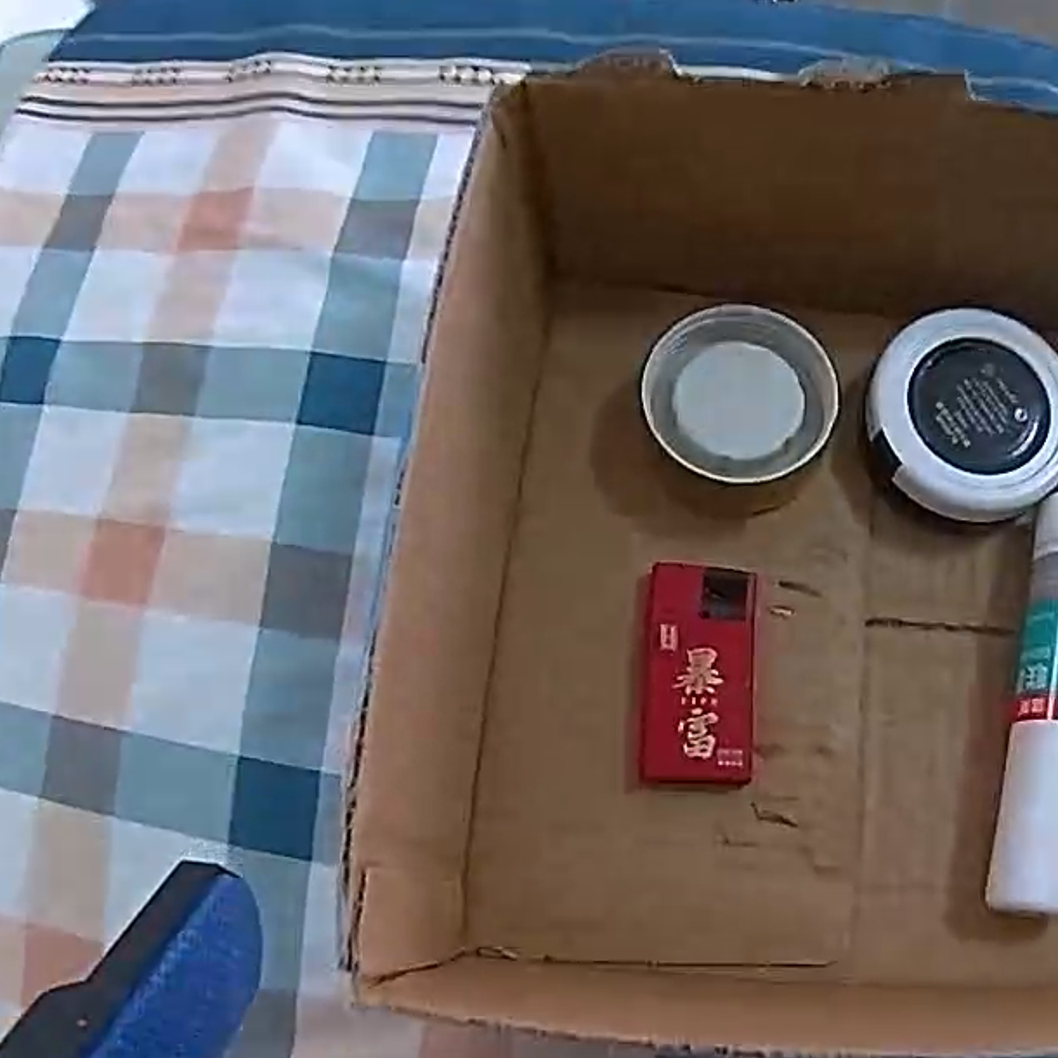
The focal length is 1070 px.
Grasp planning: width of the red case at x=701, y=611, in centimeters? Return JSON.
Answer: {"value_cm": 3}
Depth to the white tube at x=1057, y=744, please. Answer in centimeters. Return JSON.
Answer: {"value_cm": 31}
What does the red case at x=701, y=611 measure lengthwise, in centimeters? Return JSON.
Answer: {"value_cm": 7}
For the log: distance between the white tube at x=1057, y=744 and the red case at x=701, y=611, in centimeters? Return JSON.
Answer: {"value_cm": 12}
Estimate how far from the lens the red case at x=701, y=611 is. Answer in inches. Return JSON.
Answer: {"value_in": 13}
